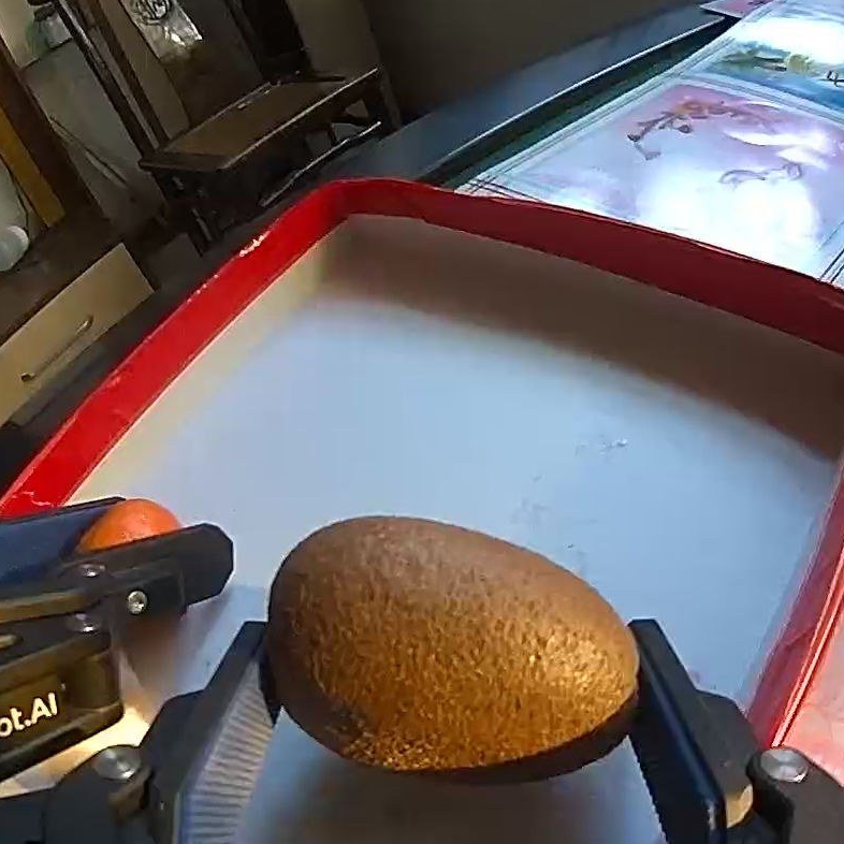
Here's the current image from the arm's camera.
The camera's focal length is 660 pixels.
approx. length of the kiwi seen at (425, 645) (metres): 0.059
